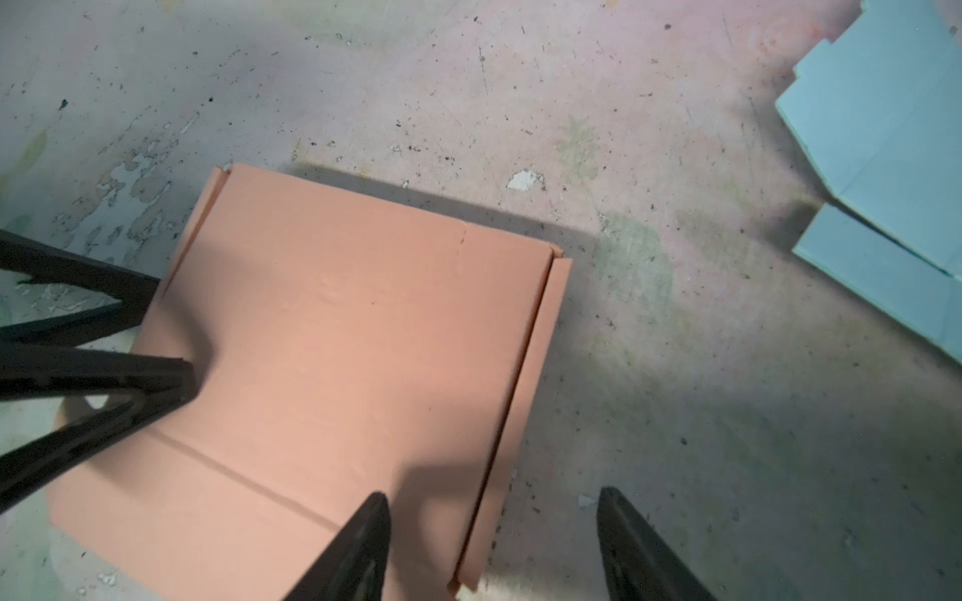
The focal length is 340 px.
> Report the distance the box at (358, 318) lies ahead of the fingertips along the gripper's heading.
That'd be 4.3 centimetres.
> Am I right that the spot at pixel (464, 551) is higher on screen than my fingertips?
No.
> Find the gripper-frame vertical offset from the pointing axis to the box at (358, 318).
It's 3.3 centimetres up in the gripper's frame.
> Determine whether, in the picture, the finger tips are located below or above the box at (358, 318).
The finger tips appear below the box at (358, 318) in the picture.
